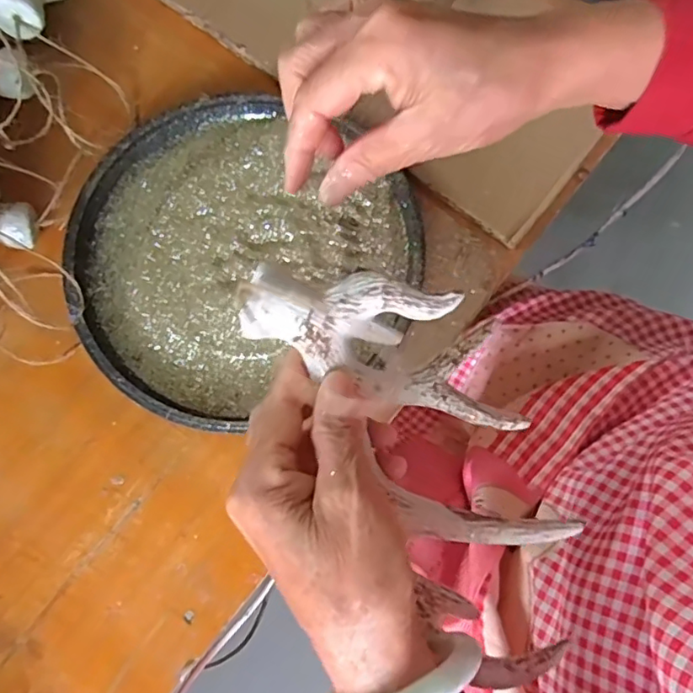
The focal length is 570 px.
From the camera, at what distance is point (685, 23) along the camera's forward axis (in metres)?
0.24

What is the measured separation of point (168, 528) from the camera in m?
0.35

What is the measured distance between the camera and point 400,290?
253 mm

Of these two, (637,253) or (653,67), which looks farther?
(637,253)

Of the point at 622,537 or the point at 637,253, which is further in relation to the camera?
the point at 637,253

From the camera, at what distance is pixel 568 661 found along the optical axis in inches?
11.76

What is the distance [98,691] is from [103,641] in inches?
1.08

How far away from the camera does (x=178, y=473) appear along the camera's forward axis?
0.36m

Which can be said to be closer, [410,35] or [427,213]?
[410,35]

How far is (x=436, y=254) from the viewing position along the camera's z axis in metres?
0.40

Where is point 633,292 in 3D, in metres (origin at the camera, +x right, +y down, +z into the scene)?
(0.628, -0.118, 1.257)

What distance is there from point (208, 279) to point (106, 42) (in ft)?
0.71

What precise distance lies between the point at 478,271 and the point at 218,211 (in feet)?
0.60

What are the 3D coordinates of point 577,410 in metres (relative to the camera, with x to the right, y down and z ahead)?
(0.166, 0.046, 0.412)

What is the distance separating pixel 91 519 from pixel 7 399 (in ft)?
0.32

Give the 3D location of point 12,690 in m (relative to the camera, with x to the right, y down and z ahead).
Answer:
(-0.196, 0.202, 0.331)

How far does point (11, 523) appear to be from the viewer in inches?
13.85

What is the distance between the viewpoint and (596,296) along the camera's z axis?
49.4cm

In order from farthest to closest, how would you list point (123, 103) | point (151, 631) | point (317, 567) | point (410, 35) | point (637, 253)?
1. point (637, 253)
2. point (123, 103)
3. point (151, 631)
4. point (410, 35)
5. point (317, 567)

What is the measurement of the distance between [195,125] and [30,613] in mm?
339

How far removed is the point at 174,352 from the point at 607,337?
12.89 inches

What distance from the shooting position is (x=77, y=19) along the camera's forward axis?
0.44m

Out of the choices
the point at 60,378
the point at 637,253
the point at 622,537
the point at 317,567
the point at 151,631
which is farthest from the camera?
the point at 637,253
